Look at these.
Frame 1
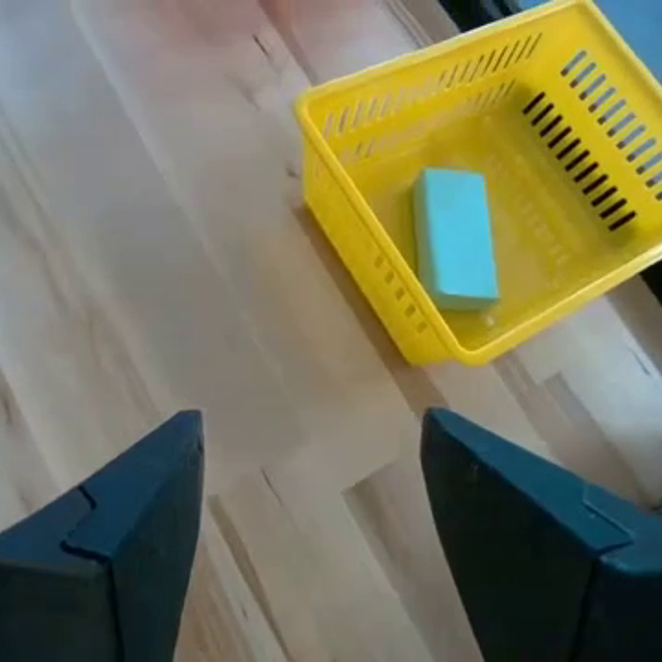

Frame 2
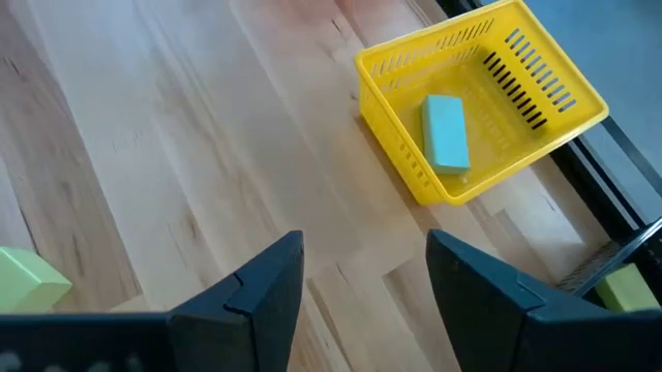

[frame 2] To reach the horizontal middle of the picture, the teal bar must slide left.
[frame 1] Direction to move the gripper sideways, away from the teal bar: left.
